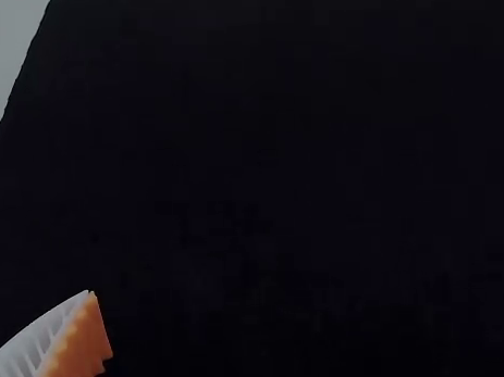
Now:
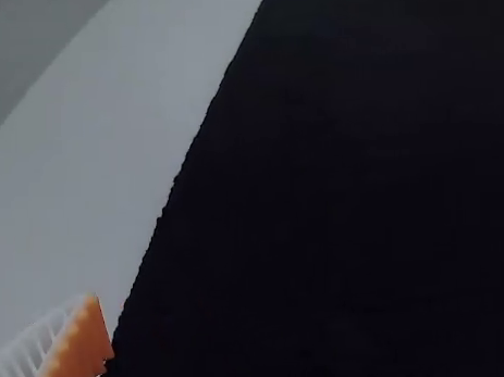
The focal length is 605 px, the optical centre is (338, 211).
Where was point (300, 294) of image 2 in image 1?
[131, 235]
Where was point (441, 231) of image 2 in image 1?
[274, 152]
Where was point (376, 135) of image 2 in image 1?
[198, 56]
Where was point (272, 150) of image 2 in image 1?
[92, 82]
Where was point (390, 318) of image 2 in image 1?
[229, 253]
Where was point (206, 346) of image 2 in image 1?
[42, 304]
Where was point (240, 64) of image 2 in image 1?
out of view
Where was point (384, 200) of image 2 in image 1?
[210, 124]
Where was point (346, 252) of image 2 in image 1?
[174, 184]
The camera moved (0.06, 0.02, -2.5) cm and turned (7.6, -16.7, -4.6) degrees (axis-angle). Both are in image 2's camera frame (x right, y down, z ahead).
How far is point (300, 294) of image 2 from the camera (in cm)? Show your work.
Match in image 1: (131, 235)
Lens distortion: too large to triangulate
Depth by eye ≈ 29.1 cm
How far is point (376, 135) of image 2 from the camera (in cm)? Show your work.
Match in image 1: (198, 56)
Lens distortion: too large to triangulate
Depth by eye ≈ 37.6 cm
